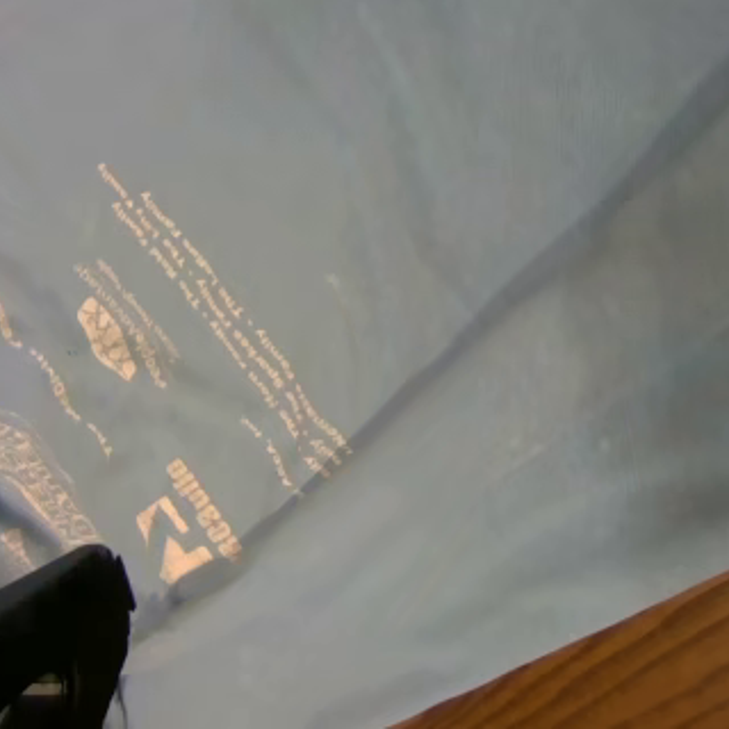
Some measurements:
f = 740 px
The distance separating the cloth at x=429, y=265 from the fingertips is 13.9 cm.
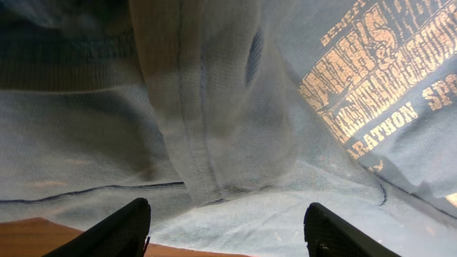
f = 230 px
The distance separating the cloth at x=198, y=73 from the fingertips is 5.9 cm.
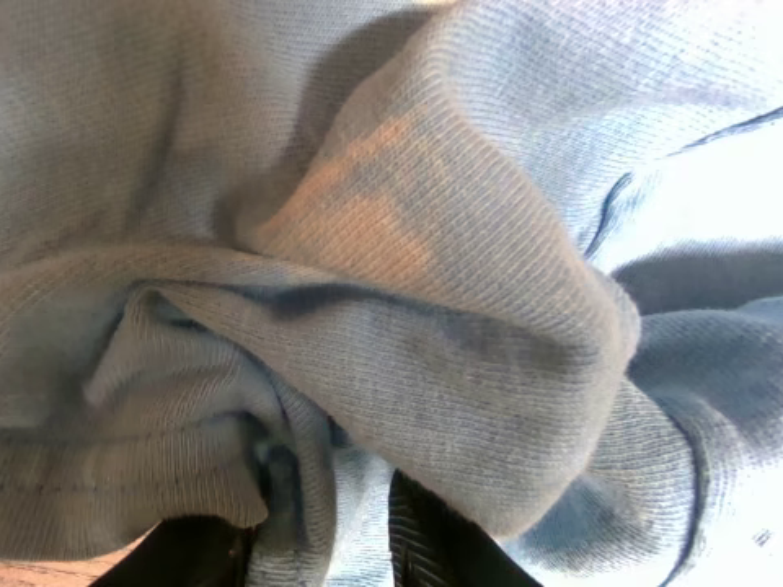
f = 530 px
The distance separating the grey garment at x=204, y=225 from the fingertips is 5.0 cm.
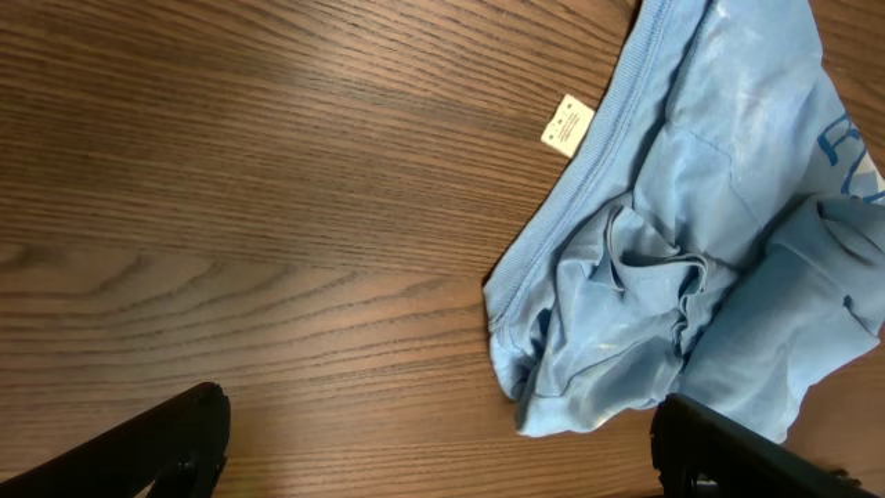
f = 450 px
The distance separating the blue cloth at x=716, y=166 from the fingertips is 22.8 cm.
